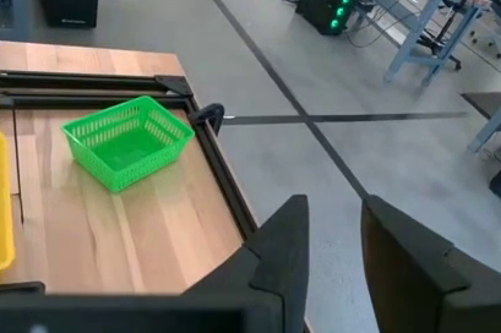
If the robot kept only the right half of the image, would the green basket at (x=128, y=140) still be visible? no
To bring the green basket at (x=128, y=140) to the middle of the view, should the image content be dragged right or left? right
